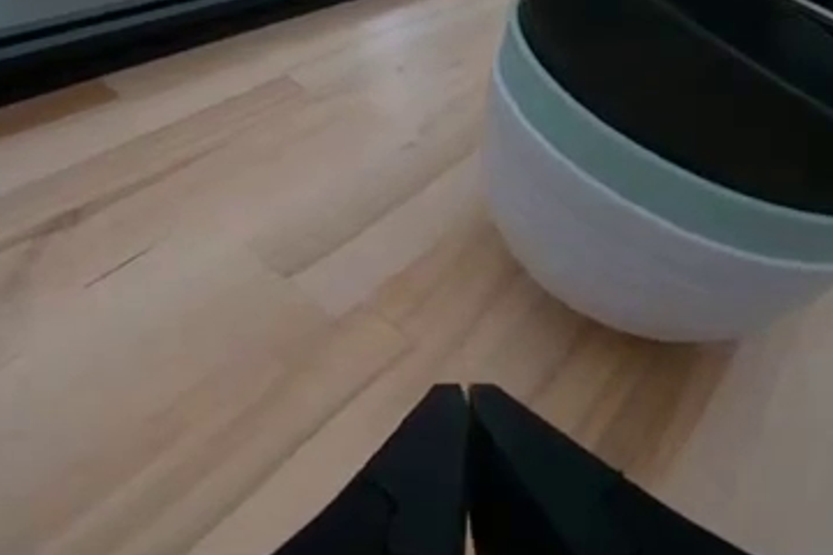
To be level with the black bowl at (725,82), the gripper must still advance 9.5 cm.
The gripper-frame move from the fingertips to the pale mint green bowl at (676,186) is 6.2 cm to the right, 1.5 cm up and 10.2 cm forward.
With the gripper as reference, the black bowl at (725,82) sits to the right.
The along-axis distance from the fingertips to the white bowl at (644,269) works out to 11.2 cm.
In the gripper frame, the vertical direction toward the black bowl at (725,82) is up.
